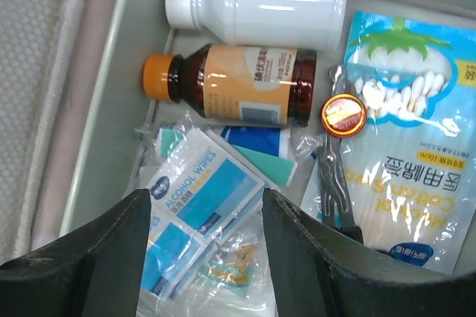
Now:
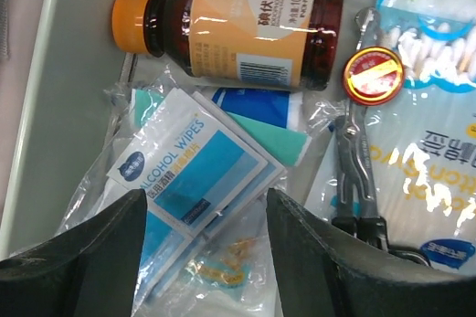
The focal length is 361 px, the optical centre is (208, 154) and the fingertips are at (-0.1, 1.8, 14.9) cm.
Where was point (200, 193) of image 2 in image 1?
[213, 208]
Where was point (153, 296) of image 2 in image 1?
[175, 293]
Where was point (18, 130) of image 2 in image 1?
[75, 161]
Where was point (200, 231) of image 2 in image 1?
[213, 239]
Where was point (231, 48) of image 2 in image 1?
[235, 97]
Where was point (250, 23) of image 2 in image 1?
[249, 79]
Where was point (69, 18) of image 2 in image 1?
[115, 77]
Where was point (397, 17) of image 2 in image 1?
[361, 71]
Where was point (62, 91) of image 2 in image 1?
[106, 131]
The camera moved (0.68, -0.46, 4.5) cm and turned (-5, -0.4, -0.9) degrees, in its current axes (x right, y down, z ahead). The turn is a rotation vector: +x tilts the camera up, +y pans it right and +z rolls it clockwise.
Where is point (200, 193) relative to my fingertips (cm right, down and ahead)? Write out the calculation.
In image 1: (213, 208)
Lens distortion: small
With the camera's turn undone = (213, 208) rotated by (5, 0.4, 0.9) degrees = (215, 176)
Shift in y = 176 − 193 = -17 px
Pixels from centre = 176 − 154 = 22 px
Depth = (focal length × move down − pixels from centre × move ahead) / shift = (361 × (-0.46) − 22 × 4.5) / (-17) = (-166.06 − 99) / (-17) = -265.06 / (-17) = 15.6 cm
Right of the camera = (x − centre x) × depth / focal length = (200 − 208) × 15.6 / 361 = -0.3 cm
Down from the camera = (y − centre y) × depth / focal length = (193 − 154) × 15.6 / 361 = 1.7 cm
From the fingertips = (right, down, depth) − fingertips = (-0.3, 1.7, 15.6) − (-0.1, 1.8, 14.9) = (-0.2, -0.1, 0.7) cm
Is that point where the fingertips would close? maybe
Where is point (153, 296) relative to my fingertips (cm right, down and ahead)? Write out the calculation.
In image 1: (175, 293)
Lens distortion: small
With the camera's turn undone = (175, 293) rotated by (5, 0.4, 0.9) degrees = (177, 257)
Shift in y = 257 − 296 = -39 px
Pixels from centre = 257 − 154 = 103 px
Depth = (focal length × move down − pixels from centre × move ahead) / shift = (361 × (-0.46) − 103 × 4.5) / (-39) = (-166.06 − 463.5) / (-39) = -629.56 / (-39) = 16.1 cm
Right of the camera = (x − centre x) × depth / focal length = (153 − 208) × 16.1 / 361 = -2.5 cm
Down from the camera = (y − centre y) × depth / focal length = (296 − 154) × 16.1 / 361 = 6.3 cm
From the fingertips = (right, down, depth) − fingertips = (-2.5, 6.3, 16.1) − (-0.1, 1.8, 14.9) = (-2.4, 4.5, 1.2) cm
Is that point where the fingertips would close? no
